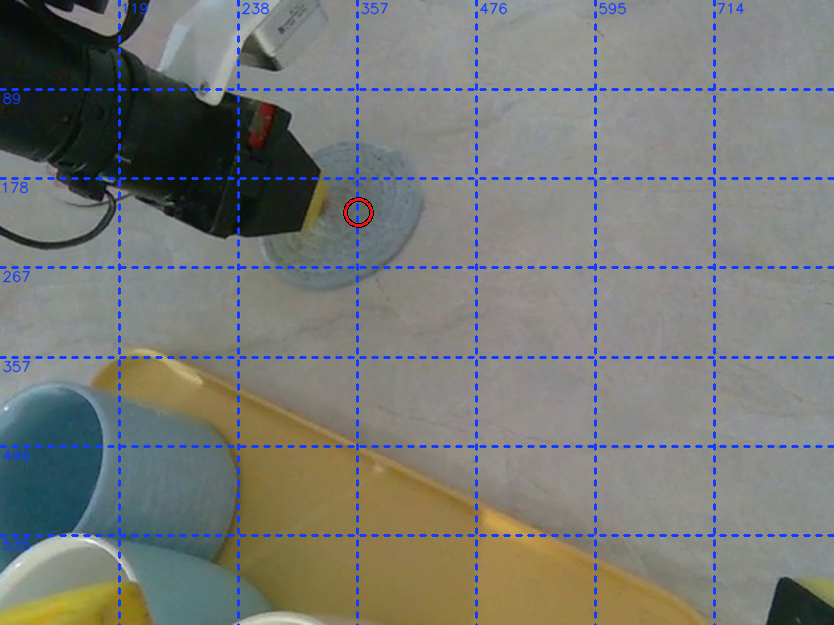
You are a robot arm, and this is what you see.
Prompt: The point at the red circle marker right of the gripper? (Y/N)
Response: N

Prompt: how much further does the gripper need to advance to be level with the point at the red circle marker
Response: 0.324 m

